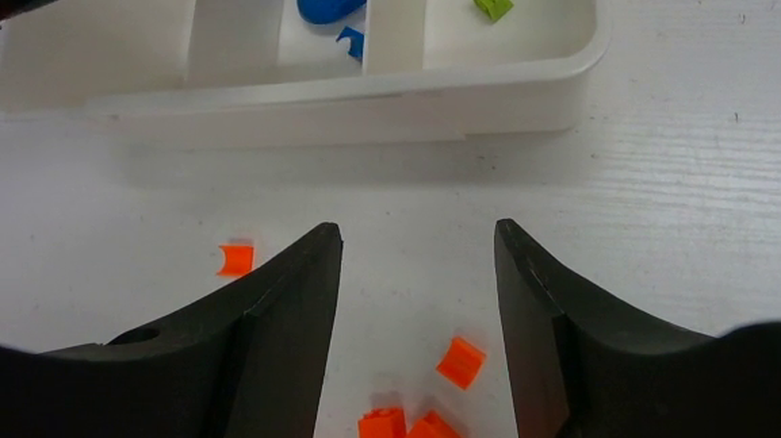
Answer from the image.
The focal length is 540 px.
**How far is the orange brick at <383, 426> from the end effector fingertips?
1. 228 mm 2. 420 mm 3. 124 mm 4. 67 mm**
3. 124 mm

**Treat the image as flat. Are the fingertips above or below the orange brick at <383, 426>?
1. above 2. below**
1. above

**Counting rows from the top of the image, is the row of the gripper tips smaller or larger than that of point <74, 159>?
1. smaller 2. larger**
2. larger

